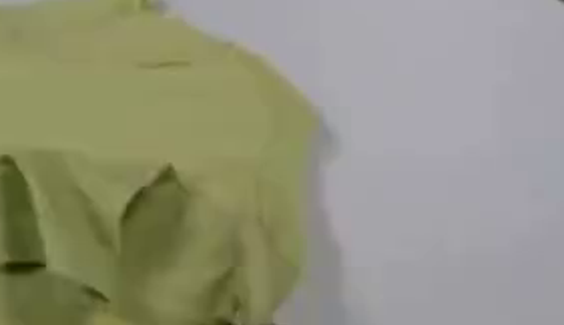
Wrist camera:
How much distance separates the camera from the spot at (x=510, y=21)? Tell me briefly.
That's 525mm.

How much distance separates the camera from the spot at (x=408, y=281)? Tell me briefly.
That's 265mm.

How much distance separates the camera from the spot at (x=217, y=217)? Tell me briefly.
That's 265mm.

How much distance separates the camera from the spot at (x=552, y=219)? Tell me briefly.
That's 310mm.

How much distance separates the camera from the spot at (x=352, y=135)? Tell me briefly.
That's 361mm.

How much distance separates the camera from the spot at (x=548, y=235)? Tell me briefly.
That's 299mm.

